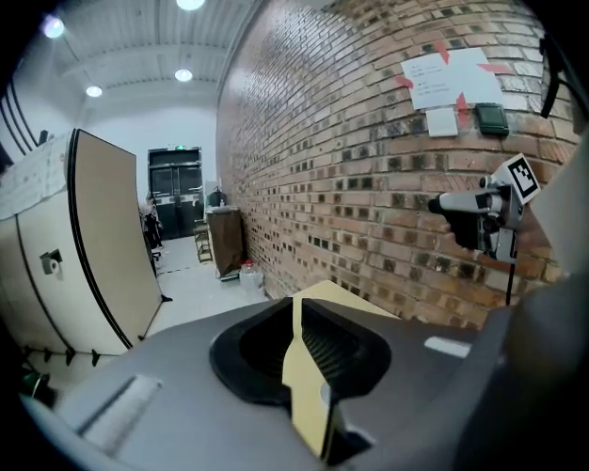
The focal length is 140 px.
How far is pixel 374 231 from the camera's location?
1.639ft

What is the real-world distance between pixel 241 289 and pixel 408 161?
6.835 feet

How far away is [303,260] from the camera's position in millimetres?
927

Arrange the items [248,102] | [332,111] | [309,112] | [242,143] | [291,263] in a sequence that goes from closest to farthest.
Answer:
1. [332,111]
2. [309,112]
3. [291,263]
4. [248,102]
5. [242,143]

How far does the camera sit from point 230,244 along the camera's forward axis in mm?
1749

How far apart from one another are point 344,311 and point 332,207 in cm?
61.6

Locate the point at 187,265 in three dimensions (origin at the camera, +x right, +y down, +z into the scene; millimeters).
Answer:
(-2127, 617, 2423)

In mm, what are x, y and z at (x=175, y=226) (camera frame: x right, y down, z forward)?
(-4140, -297, 4087)

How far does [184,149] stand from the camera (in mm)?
3628

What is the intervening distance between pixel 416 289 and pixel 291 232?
77.4 centimetres

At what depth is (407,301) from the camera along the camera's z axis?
41.7 centimetres

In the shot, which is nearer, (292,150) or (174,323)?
(292,150)

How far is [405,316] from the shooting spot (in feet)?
1.398

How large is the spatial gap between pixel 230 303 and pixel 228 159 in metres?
2.566

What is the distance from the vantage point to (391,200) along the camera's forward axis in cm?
42.5

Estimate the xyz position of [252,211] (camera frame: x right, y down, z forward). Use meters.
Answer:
(-0.489, -0.275, 1.607)

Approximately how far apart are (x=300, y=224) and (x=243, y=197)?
51.12 inches

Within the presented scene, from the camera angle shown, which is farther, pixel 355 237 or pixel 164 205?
pixel 164 205

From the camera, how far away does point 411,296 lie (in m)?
0.405

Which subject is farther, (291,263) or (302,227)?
(291,263)

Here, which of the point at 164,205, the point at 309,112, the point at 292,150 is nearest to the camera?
the point at 309,112

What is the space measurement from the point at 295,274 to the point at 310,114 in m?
1.041

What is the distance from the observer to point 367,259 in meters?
0.544
